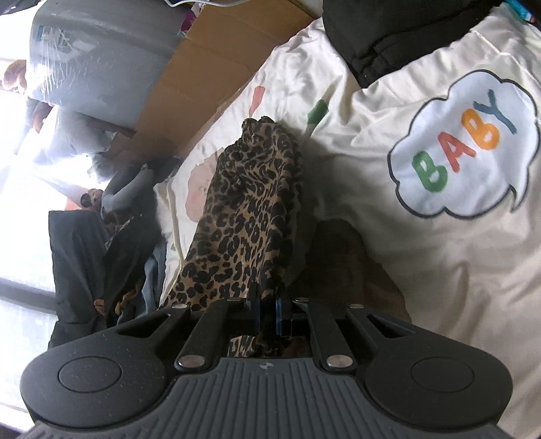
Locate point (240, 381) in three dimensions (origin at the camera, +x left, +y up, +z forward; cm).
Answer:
(0.6, -3.5, 5.0)

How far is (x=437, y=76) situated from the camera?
19.1 centimetres

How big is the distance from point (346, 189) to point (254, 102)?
0.347m

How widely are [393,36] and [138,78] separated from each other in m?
0.758

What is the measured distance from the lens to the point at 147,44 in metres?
0.530

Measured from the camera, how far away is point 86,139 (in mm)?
782

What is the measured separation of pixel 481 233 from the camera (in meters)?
0.153

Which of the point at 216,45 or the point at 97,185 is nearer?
the point at 216,45

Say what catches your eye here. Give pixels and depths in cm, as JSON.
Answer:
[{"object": "sheet", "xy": [439, 270], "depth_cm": 17.7}, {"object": "black garment", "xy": [388, 36], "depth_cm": 20.9}]

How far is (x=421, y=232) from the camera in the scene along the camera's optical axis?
0.197m

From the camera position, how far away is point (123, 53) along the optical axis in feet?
1.748

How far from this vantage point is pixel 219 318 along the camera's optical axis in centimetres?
8.0

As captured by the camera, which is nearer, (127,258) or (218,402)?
(218,402)

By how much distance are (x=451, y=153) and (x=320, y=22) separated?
0.396 metres

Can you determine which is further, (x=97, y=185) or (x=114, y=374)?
(x=97, y=185)

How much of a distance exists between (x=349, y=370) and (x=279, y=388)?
1.8 centimetres

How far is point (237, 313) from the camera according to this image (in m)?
0.093

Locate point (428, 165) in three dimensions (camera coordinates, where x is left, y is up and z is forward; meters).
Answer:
(-0.154, 0.061, 0.201)
